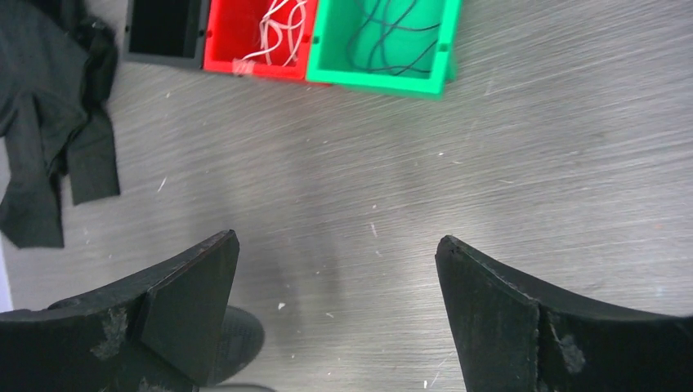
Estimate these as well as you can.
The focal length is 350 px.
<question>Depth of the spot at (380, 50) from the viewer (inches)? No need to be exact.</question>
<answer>~14 inches</answer>
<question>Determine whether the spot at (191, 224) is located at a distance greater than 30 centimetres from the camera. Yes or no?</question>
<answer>yes</answer>
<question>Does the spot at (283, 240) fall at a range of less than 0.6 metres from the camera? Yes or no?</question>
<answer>yes</answer>
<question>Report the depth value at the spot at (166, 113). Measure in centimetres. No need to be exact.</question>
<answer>~49 centimetres</answer>
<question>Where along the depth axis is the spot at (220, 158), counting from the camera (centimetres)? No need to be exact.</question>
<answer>~46 centimetres</answer>
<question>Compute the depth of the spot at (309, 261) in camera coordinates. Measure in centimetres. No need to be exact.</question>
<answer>~42 centimetres</answer>
